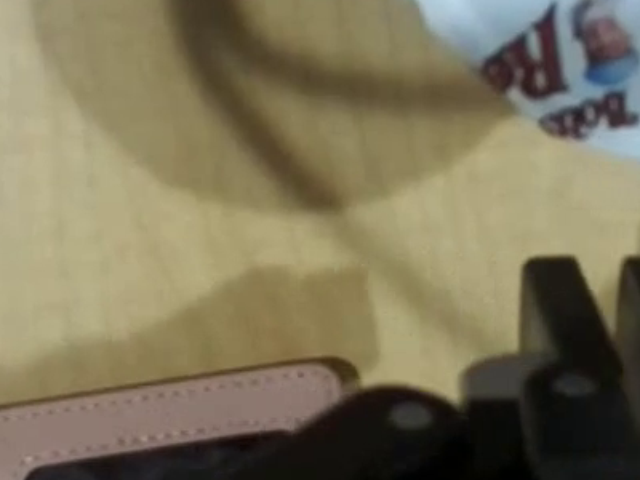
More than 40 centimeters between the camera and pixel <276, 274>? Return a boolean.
False
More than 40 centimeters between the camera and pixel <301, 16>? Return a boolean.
False
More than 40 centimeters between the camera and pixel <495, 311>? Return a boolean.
False
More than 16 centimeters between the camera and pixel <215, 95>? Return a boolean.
True
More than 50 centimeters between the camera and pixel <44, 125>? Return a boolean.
False
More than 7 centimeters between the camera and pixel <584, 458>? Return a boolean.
True
